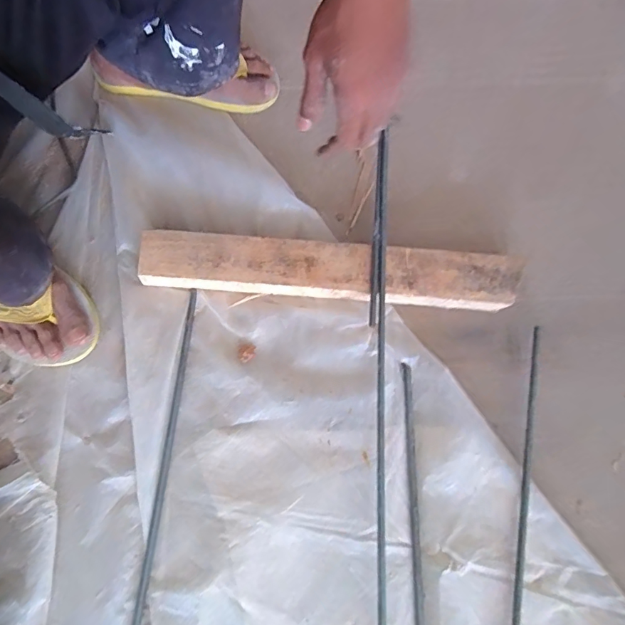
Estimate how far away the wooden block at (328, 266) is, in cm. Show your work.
Edge pixels: (139, 256), (520, 285)
Real size ~ 41.4 cm
Size in pixels = sqrt((520 - 139)**2 + (285 - 256)**2) = 382 px
Focal length ~ 430 px
Depth = focal length * real size / size in pixels = 430 * 41.4 / 382 = 46.6 cm
